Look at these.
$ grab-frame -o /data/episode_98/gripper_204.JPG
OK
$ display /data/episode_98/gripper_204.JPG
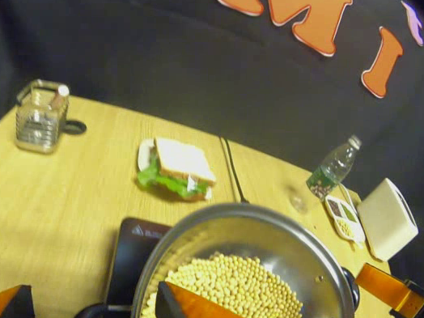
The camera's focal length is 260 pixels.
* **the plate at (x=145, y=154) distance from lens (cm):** 39.1
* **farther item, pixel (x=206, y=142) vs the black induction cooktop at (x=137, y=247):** pixel (x=206, y=142)
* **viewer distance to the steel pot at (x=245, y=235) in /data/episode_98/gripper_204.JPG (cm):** 25.5
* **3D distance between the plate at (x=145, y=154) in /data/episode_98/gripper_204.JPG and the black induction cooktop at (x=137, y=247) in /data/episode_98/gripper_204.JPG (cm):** 19.8
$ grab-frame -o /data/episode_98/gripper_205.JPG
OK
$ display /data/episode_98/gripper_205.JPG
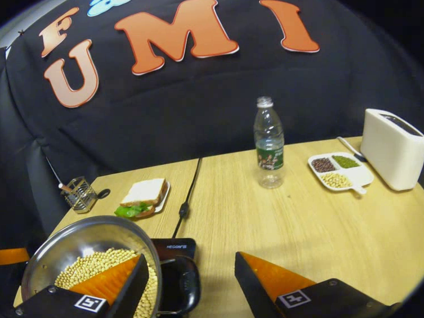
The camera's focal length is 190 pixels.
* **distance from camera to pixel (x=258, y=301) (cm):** 7.5
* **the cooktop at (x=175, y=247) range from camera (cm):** 24.1
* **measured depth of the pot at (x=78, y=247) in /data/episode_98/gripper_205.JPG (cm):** 20.6
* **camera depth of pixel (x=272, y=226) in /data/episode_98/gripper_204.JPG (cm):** 25.8
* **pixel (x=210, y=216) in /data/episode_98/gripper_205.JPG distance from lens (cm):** 36.1
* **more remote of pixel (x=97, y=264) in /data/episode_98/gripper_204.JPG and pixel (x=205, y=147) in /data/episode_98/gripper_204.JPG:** pixel (x=205, y=147) in /data/episode_98/gripper_204.JPG
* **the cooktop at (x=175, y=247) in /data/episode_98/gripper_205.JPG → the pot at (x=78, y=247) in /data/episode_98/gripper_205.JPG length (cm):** 17.0
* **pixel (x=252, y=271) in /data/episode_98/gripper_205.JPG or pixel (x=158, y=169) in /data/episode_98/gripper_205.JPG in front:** pixel (x=252, y=271) in /data/episode_98/gripper_205.JPG
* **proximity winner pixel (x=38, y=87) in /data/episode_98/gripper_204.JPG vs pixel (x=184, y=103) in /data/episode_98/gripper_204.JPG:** pixel (x=38, y=87) in /data/episode_98/gripper_204.JPG
